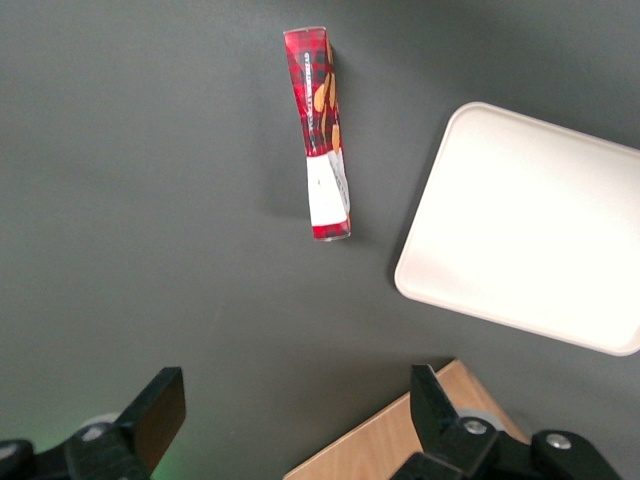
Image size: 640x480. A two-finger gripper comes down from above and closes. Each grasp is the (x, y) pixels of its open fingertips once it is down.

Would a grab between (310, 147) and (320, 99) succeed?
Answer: No

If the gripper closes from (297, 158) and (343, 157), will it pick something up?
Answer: Yes

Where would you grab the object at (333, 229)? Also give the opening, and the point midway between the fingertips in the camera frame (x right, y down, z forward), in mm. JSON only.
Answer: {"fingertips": [[296, 144], [338, 138]], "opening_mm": 46, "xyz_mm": [-6, -111, 414]}

